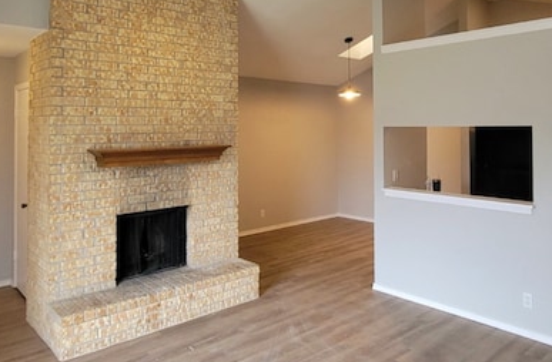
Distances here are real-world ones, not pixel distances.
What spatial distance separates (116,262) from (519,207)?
3.44 meters

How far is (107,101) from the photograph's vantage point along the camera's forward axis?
3627 mm

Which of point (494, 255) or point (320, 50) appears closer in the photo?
point (494, 255)

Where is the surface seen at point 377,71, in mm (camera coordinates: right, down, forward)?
(1069, -1179, 4781)

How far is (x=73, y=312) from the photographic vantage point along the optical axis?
10.8ft

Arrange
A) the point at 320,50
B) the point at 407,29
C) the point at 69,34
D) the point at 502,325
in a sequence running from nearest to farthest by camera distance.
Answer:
1. the point at 69,34
2. the point at 502,325
3. the point at 407,29
4. the point at 320,50

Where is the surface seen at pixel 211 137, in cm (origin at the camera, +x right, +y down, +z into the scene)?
(-66, -45, 443)

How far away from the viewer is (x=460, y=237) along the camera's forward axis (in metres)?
4.29

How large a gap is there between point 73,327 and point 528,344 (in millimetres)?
3538

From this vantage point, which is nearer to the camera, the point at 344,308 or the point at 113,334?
the point at 113,334

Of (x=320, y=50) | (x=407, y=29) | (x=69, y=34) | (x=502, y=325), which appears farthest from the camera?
(x=320, y=50)

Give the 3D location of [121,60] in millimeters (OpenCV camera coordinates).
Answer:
(-1352, -1056, 3682)

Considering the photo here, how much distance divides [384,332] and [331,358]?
0.69m

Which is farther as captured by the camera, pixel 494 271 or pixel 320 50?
pixel 320 50

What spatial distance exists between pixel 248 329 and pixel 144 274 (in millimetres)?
1108

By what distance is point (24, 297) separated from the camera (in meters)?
4.39

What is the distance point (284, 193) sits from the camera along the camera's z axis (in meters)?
7.90

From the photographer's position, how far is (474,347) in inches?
147

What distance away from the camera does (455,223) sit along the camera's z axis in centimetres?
431

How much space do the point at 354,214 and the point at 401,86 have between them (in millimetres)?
4473

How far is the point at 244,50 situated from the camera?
5875 mm

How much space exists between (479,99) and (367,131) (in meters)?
4.37

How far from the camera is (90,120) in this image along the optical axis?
11.6ft
